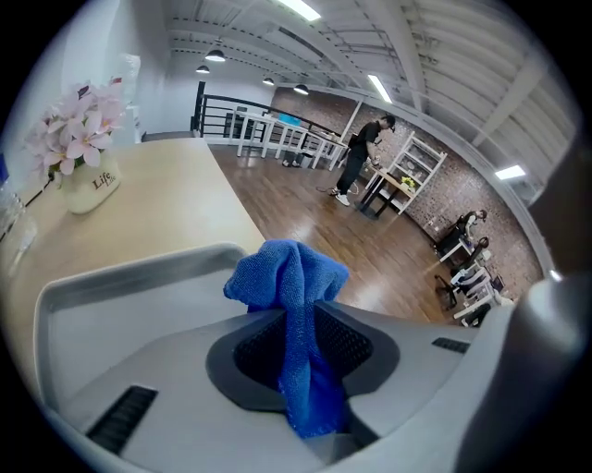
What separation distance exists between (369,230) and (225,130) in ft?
11.617

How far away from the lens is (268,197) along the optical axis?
66.05 inches

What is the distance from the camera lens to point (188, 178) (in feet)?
0.773

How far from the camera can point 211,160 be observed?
0.317 metres

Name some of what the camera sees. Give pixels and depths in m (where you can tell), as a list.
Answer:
- tray (129,306)
- cloth (291,277): 0.107 m

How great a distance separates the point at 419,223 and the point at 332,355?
4.839 metres

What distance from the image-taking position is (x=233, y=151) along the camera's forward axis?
7.830ft

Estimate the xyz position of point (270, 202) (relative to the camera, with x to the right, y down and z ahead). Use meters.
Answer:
(-0.309, -0.373, 1.614)

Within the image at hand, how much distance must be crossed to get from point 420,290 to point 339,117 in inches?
204.83

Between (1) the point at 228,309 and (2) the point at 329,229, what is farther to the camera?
(2) the point at 329,229

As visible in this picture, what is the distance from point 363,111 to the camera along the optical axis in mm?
3293

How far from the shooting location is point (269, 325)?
0.078m

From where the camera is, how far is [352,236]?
1.743 m

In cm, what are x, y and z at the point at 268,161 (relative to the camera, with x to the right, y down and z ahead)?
(-54.9, -144.0, 253.5)

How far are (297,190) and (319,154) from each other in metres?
1.617

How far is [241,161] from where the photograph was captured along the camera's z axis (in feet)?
7.093

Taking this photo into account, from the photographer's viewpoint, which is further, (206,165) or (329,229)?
(329,229)

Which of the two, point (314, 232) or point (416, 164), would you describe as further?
point (416, 164)
